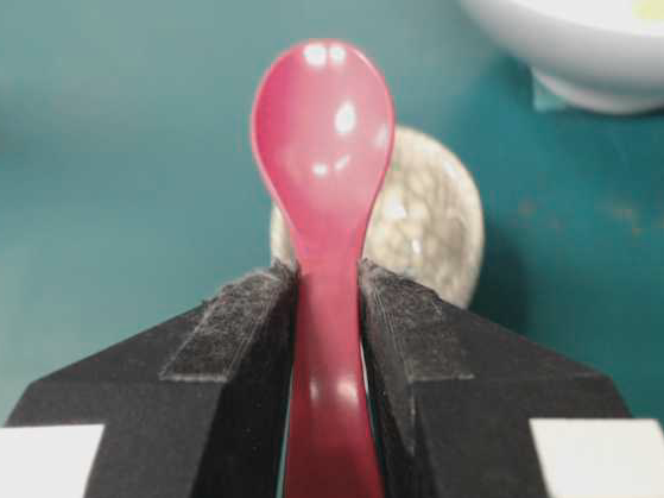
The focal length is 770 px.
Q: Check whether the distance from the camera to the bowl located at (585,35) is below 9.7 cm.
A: nope
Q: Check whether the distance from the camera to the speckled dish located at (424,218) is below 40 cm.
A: yep
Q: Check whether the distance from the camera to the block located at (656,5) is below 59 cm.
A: yep
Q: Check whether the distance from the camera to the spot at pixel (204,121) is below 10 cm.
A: nope
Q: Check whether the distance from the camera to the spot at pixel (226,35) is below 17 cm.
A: nope
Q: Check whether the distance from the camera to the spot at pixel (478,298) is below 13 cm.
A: nope
